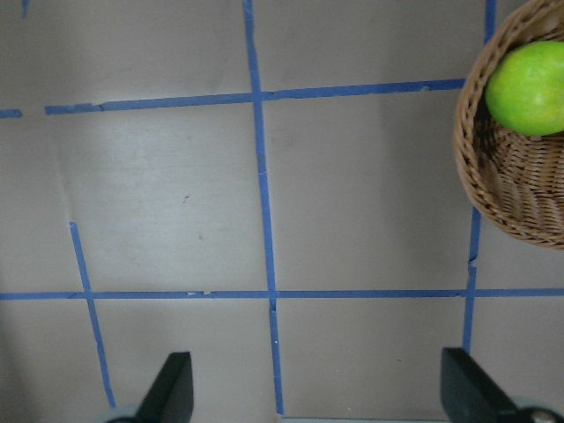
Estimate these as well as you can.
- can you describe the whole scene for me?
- a flat, pale greyish surface is marked out in a grid with blue lines. a woven basket with a green apple in it sits at the upper right, partly out of frame. two dark gripper fingers poke in at the bottom, and nothing is held between them.
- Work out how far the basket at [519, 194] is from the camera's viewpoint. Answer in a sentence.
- From where the picture was taken, the basket at [519, 194] is about 42.0 cm away.
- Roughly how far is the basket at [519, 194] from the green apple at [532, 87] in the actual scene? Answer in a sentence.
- A string stretched from the basket at [519, 194] to the green apple at [532, 87] would measure 12.3 cm.
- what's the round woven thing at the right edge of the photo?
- a wicker basket
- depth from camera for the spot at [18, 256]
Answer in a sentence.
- In this image, the depth of the spot at [18, 256] is roughly 53.5 cm.
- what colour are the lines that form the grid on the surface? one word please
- blue
